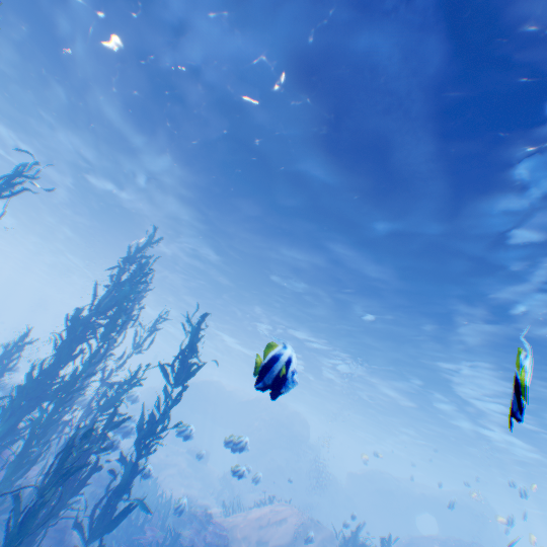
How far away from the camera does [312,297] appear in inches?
692

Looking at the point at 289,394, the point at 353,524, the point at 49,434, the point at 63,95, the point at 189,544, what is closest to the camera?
the point at 49,434

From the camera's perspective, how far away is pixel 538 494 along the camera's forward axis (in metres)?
32.6

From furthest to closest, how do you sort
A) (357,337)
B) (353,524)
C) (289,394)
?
(289,394) → (353,524) → (357,337)

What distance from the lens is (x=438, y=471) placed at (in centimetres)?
4722

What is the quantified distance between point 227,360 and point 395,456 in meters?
33.4

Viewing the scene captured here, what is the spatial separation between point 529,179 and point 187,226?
1420cm

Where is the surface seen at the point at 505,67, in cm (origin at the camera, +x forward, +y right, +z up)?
(605, 441, 390)

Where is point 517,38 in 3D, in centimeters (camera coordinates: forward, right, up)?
(567, 433, 415)

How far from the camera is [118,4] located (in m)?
8.62

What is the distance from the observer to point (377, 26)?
647cm

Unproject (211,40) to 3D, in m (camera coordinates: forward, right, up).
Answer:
(8.25, -1.53, 5.81)

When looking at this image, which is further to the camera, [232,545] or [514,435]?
[514,435]

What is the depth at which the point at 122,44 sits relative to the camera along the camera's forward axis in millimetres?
9566

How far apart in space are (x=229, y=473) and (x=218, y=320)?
13.4m

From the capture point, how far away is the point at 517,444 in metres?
22.7

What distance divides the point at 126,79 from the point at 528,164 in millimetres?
11617

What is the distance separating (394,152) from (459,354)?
11.8 m

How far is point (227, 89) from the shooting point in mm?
9224

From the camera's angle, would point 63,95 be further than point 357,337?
No

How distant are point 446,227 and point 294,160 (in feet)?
16.8

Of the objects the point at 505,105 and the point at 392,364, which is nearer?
the point at 505,105

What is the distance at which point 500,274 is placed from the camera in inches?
404
